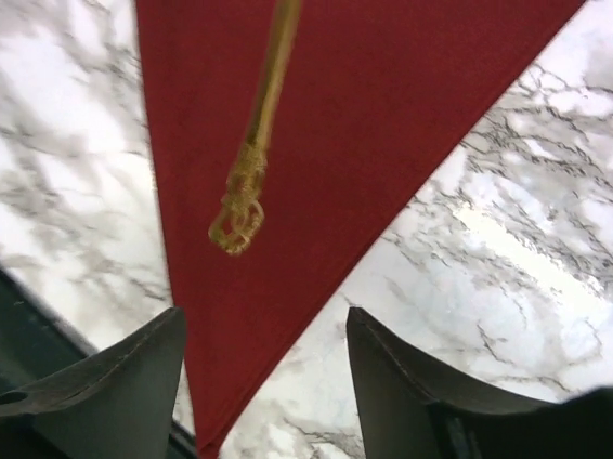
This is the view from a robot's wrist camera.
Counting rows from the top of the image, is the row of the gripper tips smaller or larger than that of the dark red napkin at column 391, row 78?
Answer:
The row number is larger for the gripper tips.
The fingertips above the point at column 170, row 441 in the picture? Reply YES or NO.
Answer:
YES.
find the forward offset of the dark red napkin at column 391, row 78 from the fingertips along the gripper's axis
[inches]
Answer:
That'd be 6.6 inches.
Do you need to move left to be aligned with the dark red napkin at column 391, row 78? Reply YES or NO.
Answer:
NO
